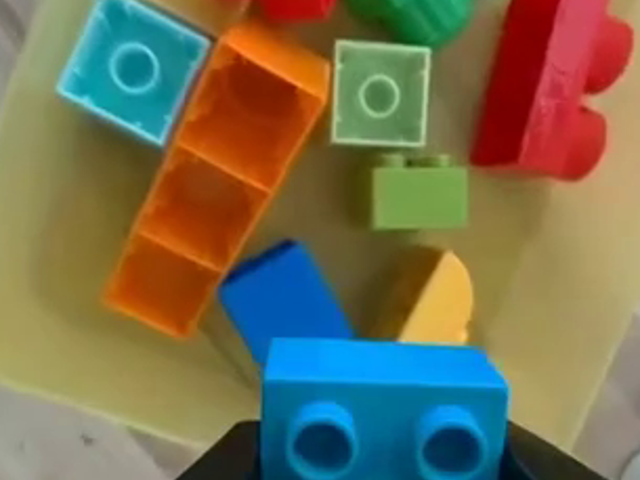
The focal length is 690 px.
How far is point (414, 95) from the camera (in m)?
0.23
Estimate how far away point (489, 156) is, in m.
0.24
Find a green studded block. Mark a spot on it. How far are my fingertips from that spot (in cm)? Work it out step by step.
Where the fingertips would meet: pixel (382, 459), depth ≈ 10.9 cm
Green studded block: pixel (382, 80), depth ≈ 22.4 cm
Ahead = object depth - fingertip depth = 22.4 - 10.9 = 11.5 cm
Right of the fingertips ≈ 1.1 cm
Down from the fingertips ≈ -10.5 cm
Straight-line distance = √(ahead² + right² + down²) = √(11.5² + 1.1² + (-10.5)²) = 15.6 cm
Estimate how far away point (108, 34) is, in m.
0.19
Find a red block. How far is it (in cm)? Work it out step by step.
Pixel: (563, 51)
Edges: (496, 61), (603, 89)
Size in the image = √((603 - 496)² + (89 - 61)²) = 111 px
Real size ≈ 3.9 cm
Depth = focal length · real size / size in the image = 690 · 3.9 / 111 = 24.2 cm
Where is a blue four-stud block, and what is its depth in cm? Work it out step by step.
Pixel: (280, 300)
Edges: (239, 331), (325, 284)
Size in the image = √((325 - 239)² + (331 - 284)²) = 98 px
Real size ≈ 3.2 cm
Depth = focal length · real size / size in the image = 690 · 3.2 / 98 = 22.5 cm
